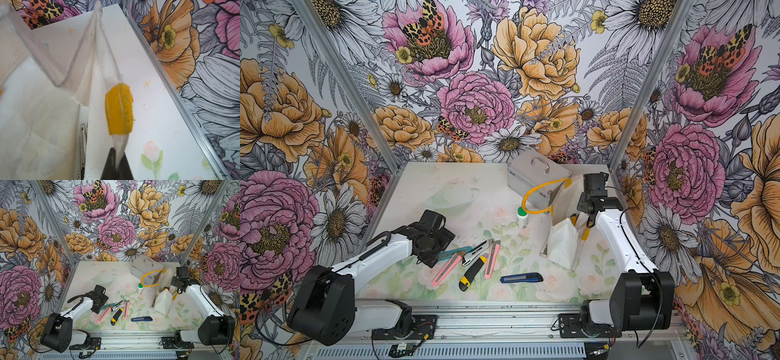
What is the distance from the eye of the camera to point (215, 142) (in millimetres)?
312

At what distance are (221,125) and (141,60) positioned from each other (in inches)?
10.99

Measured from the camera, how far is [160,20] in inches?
13.59

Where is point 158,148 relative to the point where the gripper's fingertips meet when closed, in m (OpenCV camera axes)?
(0.106, 0.093, 0.176)

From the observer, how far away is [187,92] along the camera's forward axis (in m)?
0.339

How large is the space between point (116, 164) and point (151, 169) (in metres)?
0.244

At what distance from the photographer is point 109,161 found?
74mm

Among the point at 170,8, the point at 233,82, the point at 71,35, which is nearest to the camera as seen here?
the point at 233,82

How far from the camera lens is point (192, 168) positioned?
262 millimetres

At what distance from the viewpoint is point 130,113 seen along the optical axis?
9.2cm

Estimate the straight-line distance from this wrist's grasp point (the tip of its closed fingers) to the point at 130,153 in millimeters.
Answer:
197

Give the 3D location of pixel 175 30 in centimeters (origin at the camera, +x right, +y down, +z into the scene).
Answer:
(16.1, -16.2, 30.8)

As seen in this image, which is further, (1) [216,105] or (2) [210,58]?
(1) [216,105]

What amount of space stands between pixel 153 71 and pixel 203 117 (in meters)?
0.201

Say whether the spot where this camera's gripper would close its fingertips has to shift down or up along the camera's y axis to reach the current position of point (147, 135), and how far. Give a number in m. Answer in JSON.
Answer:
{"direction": "down", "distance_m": 0.064}

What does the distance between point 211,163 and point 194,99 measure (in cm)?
17.6

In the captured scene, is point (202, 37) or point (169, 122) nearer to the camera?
point (202, 37)

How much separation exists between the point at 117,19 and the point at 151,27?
137 millimetres

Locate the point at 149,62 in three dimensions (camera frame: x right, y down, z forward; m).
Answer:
(0.100, -0.085, 0.347)

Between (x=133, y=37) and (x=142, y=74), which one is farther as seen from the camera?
(x=133, y=37)

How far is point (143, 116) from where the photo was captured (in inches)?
11.49

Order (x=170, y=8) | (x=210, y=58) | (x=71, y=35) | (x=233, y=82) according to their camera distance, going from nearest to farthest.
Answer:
(x=233, y=82)
(x=210, y=58)
(x=170, y=8)
(x=71, y=35)

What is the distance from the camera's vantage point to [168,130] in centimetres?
28.5

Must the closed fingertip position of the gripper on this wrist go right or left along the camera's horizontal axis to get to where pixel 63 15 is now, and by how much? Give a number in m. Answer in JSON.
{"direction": "left", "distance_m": 0.213}

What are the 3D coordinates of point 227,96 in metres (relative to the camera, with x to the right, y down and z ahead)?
(0.248, 0.013, 0.243)

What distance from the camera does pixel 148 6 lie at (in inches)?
14.51

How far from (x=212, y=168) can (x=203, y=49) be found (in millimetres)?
295
